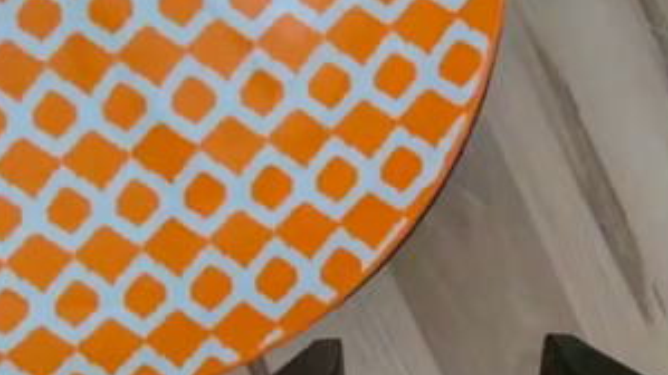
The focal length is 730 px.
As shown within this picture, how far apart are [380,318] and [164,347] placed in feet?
0.228

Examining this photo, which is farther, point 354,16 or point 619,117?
point 619,117

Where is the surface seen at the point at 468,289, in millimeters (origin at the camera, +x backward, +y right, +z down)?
(-214, 40, 31)

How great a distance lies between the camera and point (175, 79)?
176 millimetres

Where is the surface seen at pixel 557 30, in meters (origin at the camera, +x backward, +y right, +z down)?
(-0.210, 0.065, -0.045)

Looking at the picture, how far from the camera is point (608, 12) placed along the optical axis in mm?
210

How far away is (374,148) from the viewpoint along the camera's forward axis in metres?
0.172

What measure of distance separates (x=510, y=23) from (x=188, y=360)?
12.9cm

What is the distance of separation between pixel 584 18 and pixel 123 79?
0.421 ft

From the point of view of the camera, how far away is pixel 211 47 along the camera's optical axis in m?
0.175

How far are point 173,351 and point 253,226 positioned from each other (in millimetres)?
35

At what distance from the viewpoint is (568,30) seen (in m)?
0.210

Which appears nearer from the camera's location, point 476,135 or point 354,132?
point 354,132

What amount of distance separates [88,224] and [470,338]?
4.45 inches

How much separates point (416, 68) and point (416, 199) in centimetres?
3.1

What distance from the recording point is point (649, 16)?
20.9cm

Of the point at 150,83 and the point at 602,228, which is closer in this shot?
the point at 150,83

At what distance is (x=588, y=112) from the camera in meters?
0.211

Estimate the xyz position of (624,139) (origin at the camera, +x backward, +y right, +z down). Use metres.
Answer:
(-0.211, 0.086, -0.014)

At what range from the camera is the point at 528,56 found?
8.29 inches

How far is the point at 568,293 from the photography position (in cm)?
21.4
